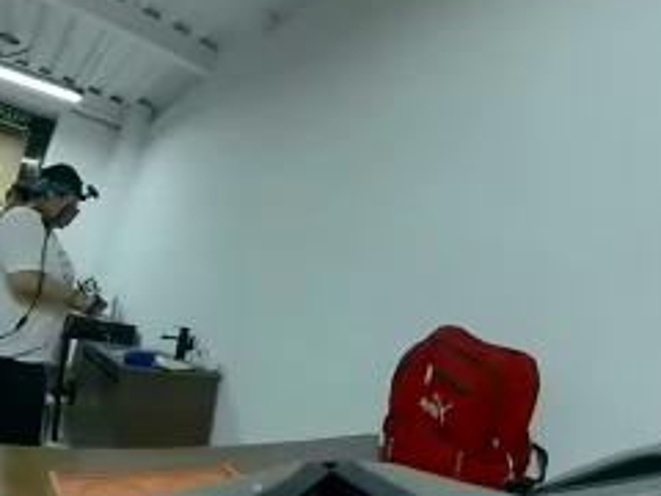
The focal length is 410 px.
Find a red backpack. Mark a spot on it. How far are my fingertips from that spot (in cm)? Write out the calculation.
Where the fingertips would meet: pixel (341, 460), depth ≈ 11.0 cm
Red backpack: pixel (461, 392), depth ≈ 82.6 cm
Ahead = object depth − fingertip depth = 82.6 − 11.0 = 71.6 cm
Right of the fingertips ≈ 30.2 cm
Down from the fingertips ≈ 20.5 cm
Straight-line distance = √(ahead² + right² + down²) = √(71.6² + 30.2² + 20.5²) = 80.4 cm
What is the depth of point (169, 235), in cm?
248.6
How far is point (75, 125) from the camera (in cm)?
340.6
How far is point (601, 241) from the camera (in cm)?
86.2
